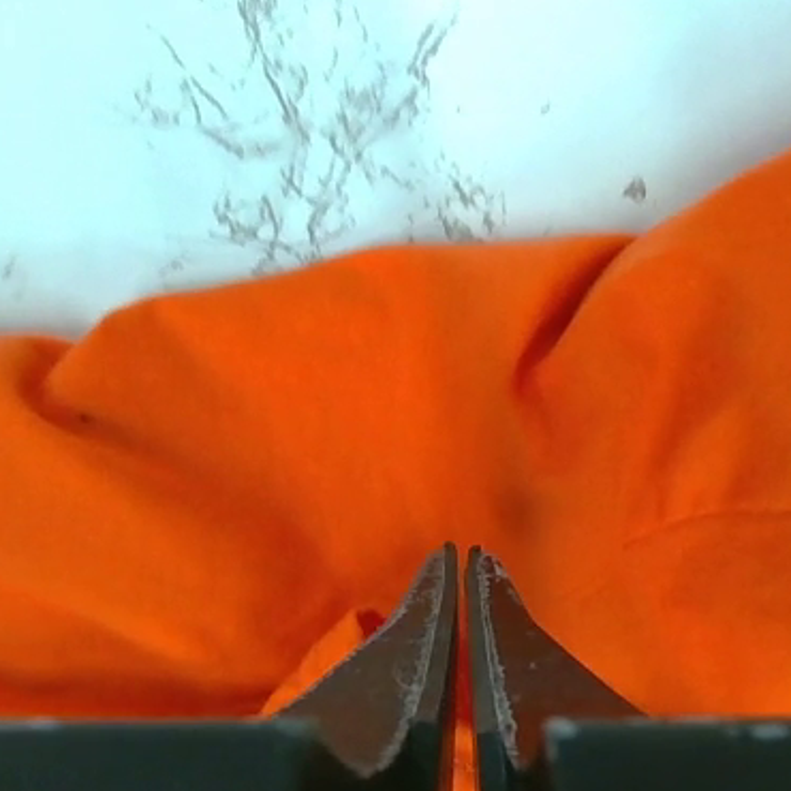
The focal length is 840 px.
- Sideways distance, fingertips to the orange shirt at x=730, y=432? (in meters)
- 0.053 meters to the right
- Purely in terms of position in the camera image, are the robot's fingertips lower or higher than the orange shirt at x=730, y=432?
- lower
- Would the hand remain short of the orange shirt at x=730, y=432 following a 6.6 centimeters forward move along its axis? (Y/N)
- N
